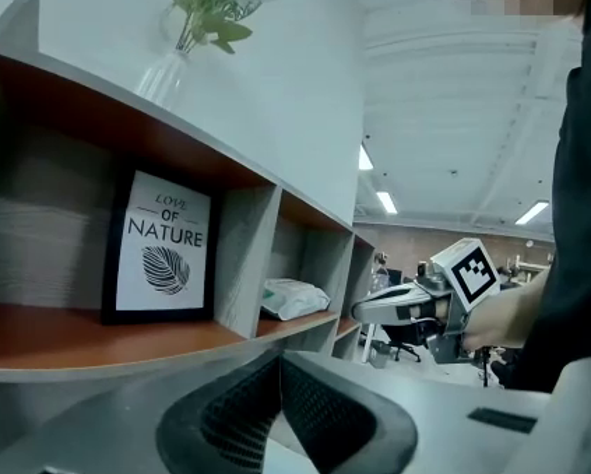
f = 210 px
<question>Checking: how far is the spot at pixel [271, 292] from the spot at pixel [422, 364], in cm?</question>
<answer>About 332.1 cm.</answer>
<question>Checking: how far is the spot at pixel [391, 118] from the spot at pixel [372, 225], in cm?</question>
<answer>About 352.7 cm.</answer>
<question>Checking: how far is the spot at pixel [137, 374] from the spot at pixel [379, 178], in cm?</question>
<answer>About 431.4 cm.</answer>
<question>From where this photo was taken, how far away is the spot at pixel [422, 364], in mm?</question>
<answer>About 2513 mm.</answer>
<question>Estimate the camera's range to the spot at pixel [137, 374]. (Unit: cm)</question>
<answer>About 13.4 cm.</answer>
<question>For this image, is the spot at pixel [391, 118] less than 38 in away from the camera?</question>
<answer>No.</answer>
